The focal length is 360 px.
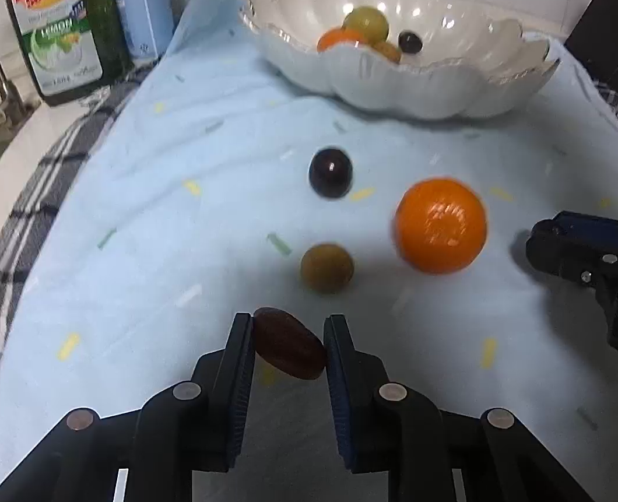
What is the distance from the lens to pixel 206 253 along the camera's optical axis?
171 mm

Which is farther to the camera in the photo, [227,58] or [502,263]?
[227,58]

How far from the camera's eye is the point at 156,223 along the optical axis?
182 millimetres

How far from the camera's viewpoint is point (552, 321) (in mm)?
148

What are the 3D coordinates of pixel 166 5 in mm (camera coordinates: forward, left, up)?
(297, 151, 264)

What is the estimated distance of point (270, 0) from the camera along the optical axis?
0.291 m

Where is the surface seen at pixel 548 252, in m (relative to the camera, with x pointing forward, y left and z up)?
(0.141, -0.112, -0.002)

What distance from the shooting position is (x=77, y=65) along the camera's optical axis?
27.3 centimetres

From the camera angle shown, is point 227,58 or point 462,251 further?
point 227,58

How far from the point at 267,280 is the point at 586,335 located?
16.8cm

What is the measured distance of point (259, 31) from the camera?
0.228 metres

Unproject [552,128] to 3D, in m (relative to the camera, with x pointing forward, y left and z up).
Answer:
(0.260, -0.226, 0.108)

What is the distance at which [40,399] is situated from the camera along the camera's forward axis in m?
0.116

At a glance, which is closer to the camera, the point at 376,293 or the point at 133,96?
the point at 376,293

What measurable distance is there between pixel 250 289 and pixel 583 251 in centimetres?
14.9

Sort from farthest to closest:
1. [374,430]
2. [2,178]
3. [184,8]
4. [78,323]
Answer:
[184,8]
[2,178]
[78,323]
[374,430]

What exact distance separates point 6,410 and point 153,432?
4.94 inches

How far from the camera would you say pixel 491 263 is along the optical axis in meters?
0.170

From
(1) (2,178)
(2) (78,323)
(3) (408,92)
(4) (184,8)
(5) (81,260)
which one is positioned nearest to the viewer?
(2) (78,323)

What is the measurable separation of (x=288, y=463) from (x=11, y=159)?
33.9 centimetres

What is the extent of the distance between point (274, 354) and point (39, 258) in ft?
0.506

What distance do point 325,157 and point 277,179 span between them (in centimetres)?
3.3

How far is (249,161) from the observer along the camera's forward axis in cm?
21.5
